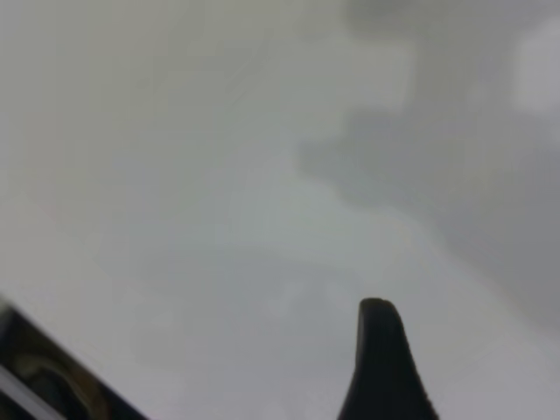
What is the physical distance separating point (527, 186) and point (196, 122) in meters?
0.21

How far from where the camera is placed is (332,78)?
12.54 inches

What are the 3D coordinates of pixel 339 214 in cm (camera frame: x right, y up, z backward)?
(3.5, 0.1, -34.8)

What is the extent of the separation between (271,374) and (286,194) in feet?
0.48

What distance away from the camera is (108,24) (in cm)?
34.5

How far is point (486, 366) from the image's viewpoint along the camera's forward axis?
359 mm

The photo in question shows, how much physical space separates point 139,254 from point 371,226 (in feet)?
0.58

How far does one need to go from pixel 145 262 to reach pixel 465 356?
0.778 ft

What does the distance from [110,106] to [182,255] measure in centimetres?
11.5

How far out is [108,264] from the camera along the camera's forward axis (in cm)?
41.6

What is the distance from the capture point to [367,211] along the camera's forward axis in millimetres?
342

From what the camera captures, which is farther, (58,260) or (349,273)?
(58,260)

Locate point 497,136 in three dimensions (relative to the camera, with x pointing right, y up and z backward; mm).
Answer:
(119, 45, -305)

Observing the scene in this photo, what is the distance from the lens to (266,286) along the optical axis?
384mm

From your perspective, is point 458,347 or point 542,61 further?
point 458,347

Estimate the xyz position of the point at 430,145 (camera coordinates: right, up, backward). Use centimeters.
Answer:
(8.5, 4.2, -31.7)

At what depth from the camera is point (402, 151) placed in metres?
0.32

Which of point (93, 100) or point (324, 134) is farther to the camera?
point (93, 100)

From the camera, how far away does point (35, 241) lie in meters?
0.43

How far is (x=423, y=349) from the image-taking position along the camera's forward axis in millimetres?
368

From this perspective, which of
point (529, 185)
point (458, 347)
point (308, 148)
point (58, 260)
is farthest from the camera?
point (58, 260)

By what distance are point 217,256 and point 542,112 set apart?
22.7 cm

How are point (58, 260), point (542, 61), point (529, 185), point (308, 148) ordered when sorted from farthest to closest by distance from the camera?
point (58, 260) → point (308, 148) → point (529, 185) → point (542, 61)
